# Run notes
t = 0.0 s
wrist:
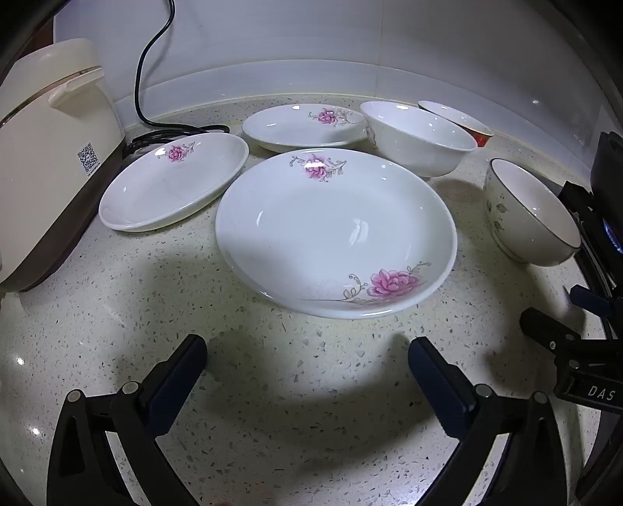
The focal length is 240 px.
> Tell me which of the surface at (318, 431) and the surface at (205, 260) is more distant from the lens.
the surface at (205, 260)
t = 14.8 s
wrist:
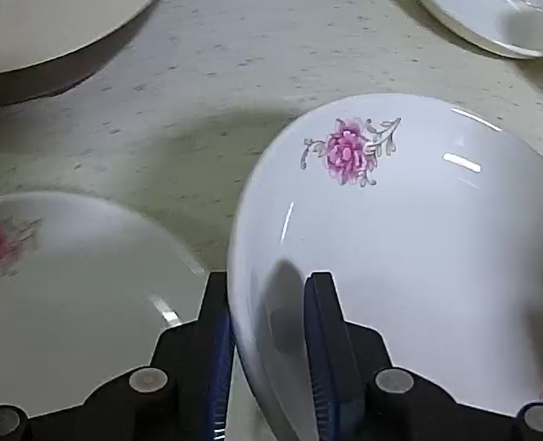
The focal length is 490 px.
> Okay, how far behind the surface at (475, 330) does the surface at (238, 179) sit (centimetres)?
7.1 cm
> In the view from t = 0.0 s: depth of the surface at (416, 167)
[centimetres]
17.1 cm
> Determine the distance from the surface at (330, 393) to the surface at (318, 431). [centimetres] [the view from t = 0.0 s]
1.9 cm
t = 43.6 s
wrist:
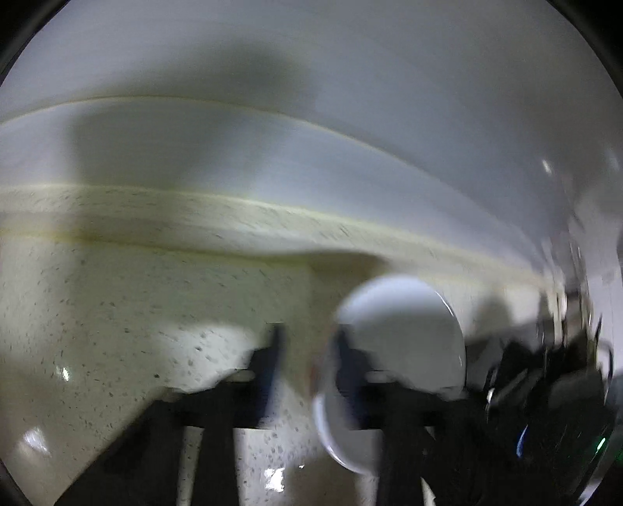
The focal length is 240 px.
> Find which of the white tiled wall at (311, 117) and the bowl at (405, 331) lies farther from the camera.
the bowl
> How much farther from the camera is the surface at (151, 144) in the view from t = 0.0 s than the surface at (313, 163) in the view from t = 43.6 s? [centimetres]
13.2 cm
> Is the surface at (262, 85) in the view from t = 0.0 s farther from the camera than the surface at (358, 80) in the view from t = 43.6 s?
yep
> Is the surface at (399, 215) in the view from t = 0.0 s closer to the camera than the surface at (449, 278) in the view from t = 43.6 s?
yep
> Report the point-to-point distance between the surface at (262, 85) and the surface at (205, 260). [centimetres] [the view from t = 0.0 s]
26.8 cm
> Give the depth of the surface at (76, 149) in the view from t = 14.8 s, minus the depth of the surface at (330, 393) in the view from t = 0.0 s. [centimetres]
11.0 cm
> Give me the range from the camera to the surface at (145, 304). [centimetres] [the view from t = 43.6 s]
11.4 cm
